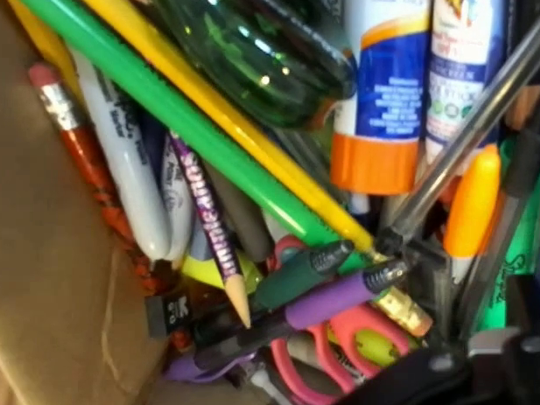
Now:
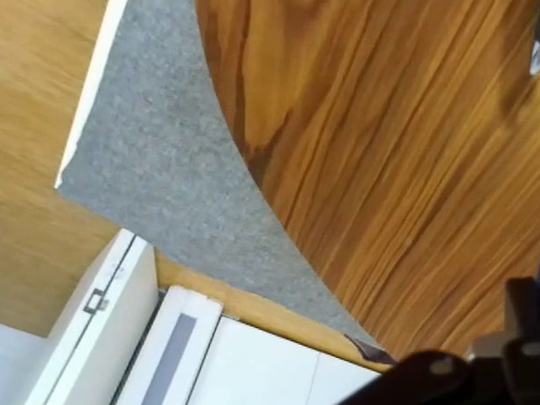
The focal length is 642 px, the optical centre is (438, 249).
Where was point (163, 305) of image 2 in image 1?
out of view
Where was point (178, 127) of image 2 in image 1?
out of view
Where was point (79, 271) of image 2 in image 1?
out of view
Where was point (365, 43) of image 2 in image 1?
out of view
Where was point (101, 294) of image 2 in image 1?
out of view
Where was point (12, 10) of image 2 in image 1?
out of view
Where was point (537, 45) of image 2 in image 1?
out of view
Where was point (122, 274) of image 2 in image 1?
out of view
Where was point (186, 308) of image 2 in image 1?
out of view
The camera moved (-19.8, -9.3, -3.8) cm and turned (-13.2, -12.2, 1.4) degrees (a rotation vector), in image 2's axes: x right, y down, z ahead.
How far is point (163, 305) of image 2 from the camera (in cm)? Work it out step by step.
Match in image 1: out of view, so can't triangulate
Depth by eye ≈ 202.9 cm
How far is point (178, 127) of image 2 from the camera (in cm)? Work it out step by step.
Match in image 1: out of view, so can't triangulate
Depth by eye ≈ 91.2 cm
